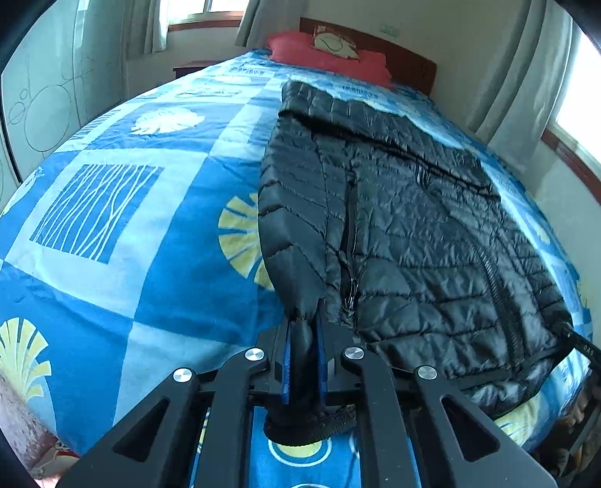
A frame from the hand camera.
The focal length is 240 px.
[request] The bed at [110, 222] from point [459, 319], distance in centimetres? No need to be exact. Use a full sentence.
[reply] Taking depth into account, the bed at [110, 222] and point [459, 319] are 33 centimeters apart.
